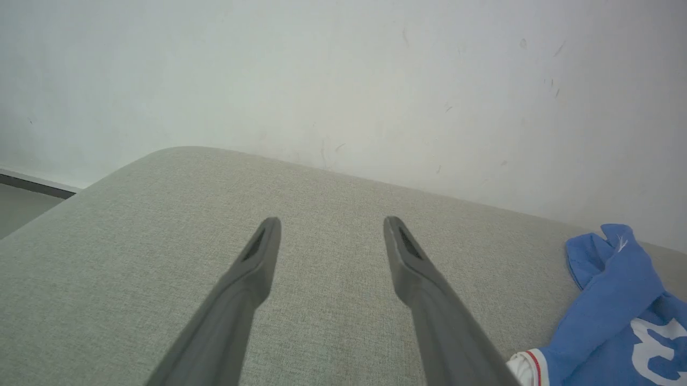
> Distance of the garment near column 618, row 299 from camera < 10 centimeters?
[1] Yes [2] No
[2]
